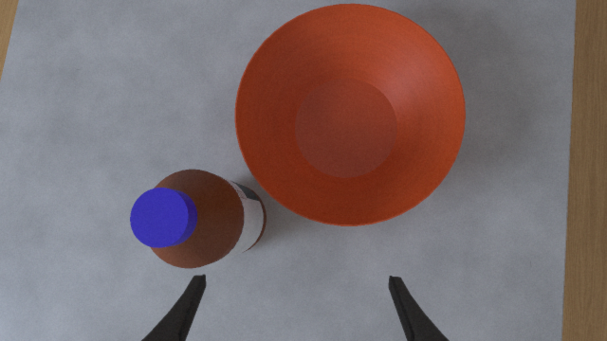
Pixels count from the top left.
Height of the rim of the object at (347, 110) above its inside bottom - 5.0 cm
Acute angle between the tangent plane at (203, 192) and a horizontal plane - 58 deg
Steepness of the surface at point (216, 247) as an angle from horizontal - 58 deg
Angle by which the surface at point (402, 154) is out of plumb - 43 deg
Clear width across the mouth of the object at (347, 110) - 16.4 cm
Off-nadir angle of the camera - 9 deg
